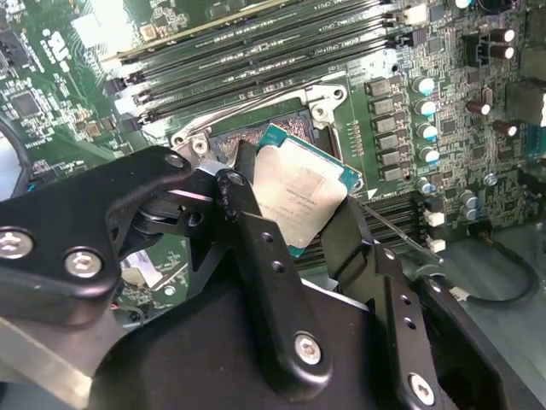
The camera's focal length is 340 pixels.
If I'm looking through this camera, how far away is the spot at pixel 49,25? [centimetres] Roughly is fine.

About 17 cm

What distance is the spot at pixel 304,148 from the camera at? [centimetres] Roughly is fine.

About 14 cm

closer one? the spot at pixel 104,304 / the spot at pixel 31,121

The spot at pixel 104,304

